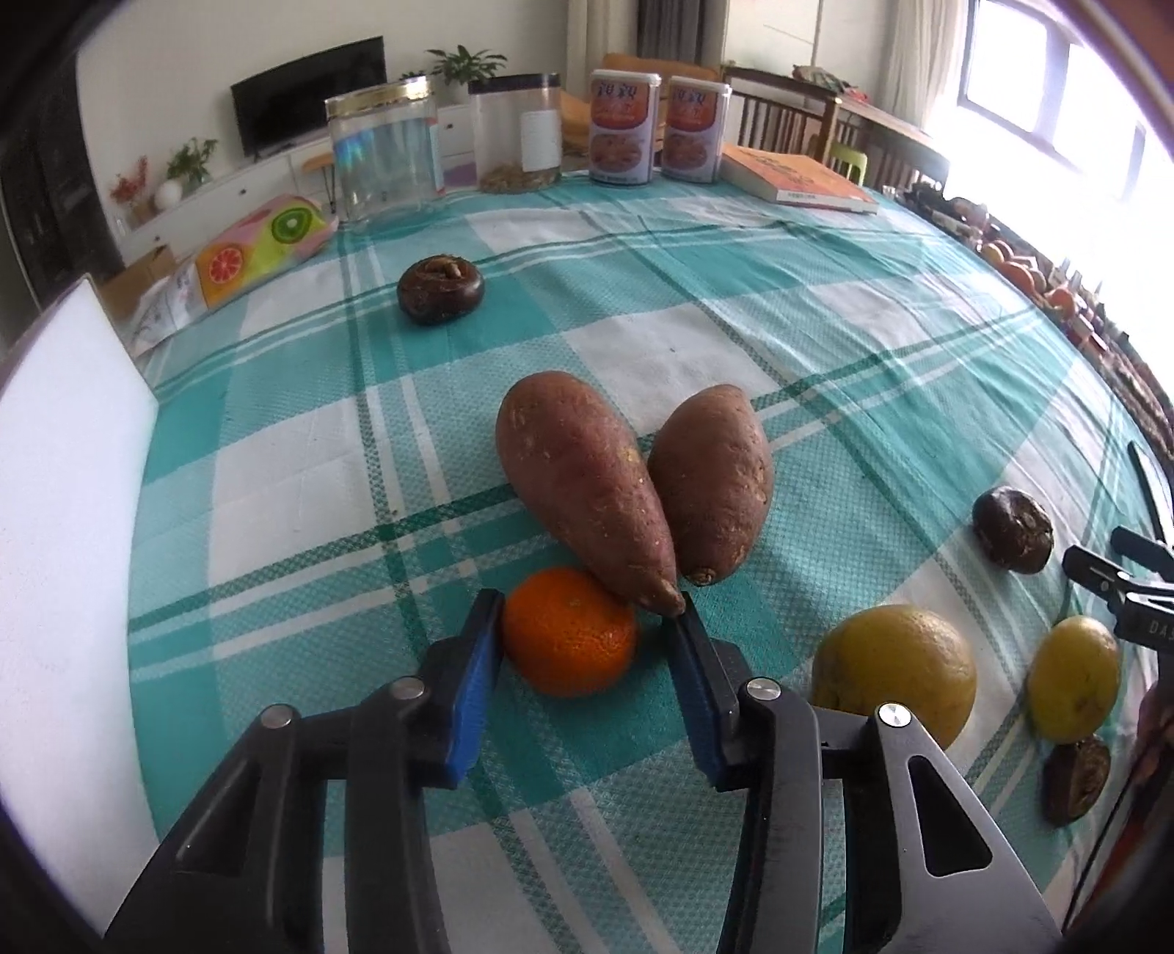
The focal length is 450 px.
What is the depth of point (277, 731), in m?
0.058
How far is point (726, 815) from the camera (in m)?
0.094
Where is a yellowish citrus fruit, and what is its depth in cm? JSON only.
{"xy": [894, 678], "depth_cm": 7.7}
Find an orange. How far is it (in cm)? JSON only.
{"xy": [569, 630], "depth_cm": 10.1}
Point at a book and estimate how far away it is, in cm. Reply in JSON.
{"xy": [795, 180], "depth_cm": 37.9}
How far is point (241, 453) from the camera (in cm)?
16.2
